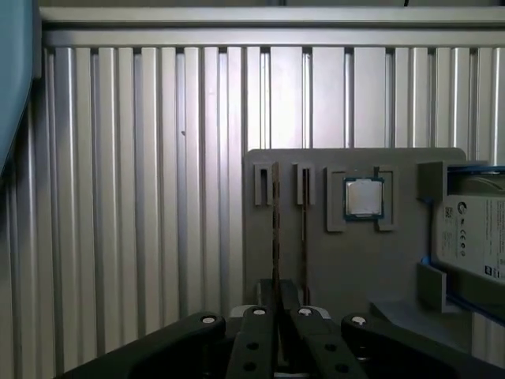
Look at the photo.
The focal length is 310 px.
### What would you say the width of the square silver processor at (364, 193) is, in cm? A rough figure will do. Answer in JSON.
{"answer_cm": 3}

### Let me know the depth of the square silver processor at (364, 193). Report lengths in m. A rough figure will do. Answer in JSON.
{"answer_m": 0.28}

